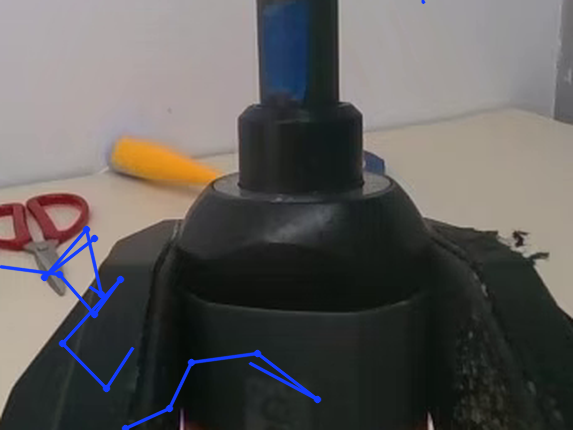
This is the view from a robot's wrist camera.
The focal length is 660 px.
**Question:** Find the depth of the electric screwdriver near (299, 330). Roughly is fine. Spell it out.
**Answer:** three inches

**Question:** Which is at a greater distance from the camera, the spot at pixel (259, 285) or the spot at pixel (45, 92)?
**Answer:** the spot at pixel (45, 92)

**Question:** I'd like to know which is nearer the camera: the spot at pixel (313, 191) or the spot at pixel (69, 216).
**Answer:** the spot at pixel (313, 191)

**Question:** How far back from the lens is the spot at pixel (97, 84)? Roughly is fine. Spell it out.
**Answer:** twenty-three inches

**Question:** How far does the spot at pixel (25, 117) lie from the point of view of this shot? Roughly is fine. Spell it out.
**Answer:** twenty-two inches

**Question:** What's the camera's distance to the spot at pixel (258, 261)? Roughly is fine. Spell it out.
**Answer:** three inches

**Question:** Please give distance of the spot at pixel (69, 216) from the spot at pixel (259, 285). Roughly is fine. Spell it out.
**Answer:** nineteen inches

